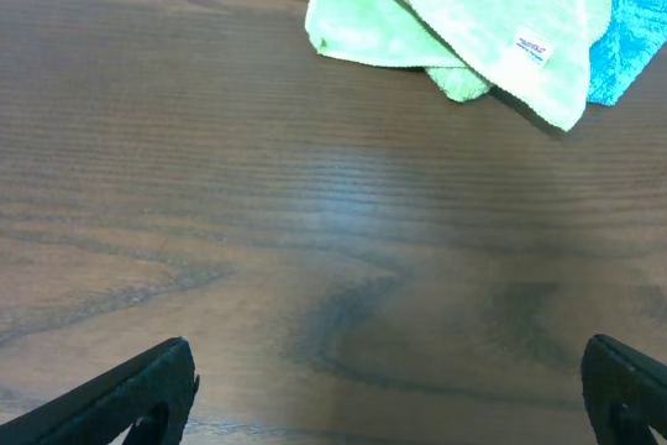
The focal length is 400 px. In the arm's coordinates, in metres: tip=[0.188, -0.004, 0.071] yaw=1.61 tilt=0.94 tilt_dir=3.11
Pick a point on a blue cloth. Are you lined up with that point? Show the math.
Blue cloth: at (645, 20)
Where the gripper would land if lowered vertically: (362, 399)
Offset right in the image ≈ 0.178 m
Offset up in the image ≈ 0.230 m
Image right, in the arm's axes = (cos(yaw), sin(yaw)) = (cos(1.61), sin(1.61)) = (-0.039, 0.999)
Image up, in the arm's axes = (-sin(yaw), cos(yaw)) = (-0.999, -0.039)
Move = offset right · image right + offset up · image up = 0.178 · (-0.039, 0.999) + 0.230 · (-0.999, -0.039) = (-0.237, 0.169) m
New position = tip + move = (0.188, -0.004) + (-0.237, 0.169) = (-0.049, 0.165) m
Distance to move = √((-0.237)² + 0.169²) = 0.291 m
Lined up (within 0.02 m)? 0.291 ≥ 0.02, so no
